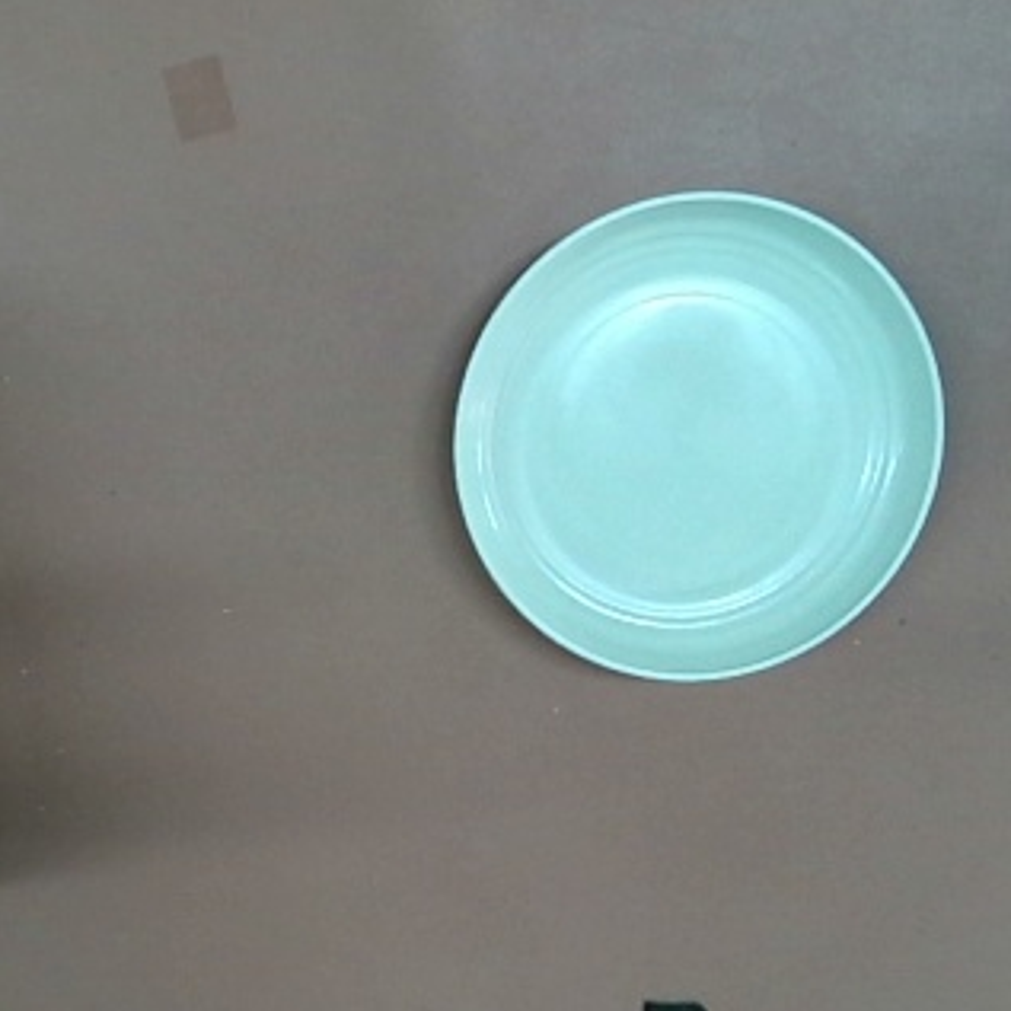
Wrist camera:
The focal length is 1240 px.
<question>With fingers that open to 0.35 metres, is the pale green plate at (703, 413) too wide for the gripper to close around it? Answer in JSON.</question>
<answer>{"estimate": false}</answer>
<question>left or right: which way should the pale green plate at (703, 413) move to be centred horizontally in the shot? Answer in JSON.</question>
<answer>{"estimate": "left"}</answer>
